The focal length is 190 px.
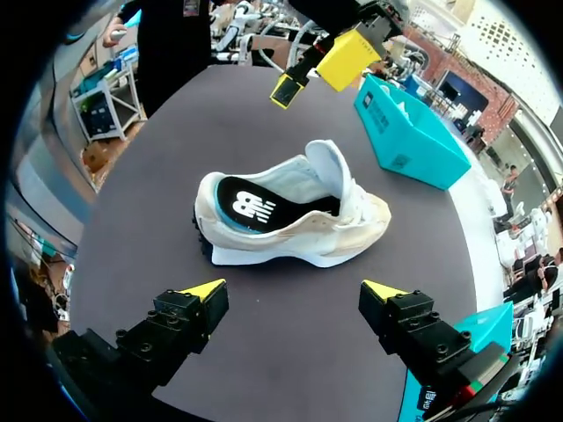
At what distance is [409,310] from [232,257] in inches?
8.39

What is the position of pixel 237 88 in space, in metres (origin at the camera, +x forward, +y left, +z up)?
(0.484, 0.189, 0.422)

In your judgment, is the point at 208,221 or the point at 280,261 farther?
the point at 280,261

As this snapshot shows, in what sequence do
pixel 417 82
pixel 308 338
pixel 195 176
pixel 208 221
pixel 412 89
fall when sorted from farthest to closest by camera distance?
pixel 412 89, pixel 417 82, pixel 195 176, pixel 308 338, pixel 208 221

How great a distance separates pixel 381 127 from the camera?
41.5 cm

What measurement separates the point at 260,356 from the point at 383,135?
0.52 metres

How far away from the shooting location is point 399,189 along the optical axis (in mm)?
398

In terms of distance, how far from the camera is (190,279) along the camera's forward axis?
0.22 metres

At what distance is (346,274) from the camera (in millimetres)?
269

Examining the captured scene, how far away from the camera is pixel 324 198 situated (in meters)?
0.23

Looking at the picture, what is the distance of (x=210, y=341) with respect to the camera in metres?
0.18

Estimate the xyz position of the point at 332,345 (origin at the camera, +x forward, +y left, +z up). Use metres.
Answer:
(0.213, -0.053, -0.183)

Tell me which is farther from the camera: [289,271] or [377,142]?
[377,142]

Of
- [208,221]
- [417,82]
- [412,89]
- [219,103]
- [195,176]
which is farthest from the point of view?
[412,89]

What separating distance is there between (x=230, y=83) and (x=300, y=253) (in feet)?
2.03

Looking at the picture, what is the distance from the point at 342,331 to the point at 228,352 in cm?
16.2

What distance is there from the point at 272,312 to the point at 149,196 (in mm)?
283

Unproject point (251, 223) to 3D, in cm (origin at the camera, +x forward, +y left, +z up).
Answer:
(17.9, 4.3, -0.8)

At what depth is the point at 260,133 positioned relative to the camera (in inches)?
15.07

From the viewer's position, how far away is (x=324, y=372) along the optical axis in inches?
7.47

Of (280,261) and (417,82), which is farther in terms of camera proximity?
(417,82)

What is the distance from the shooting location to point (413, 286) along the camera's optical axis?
282 mm

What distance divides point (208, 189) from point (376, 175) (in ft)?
1.21
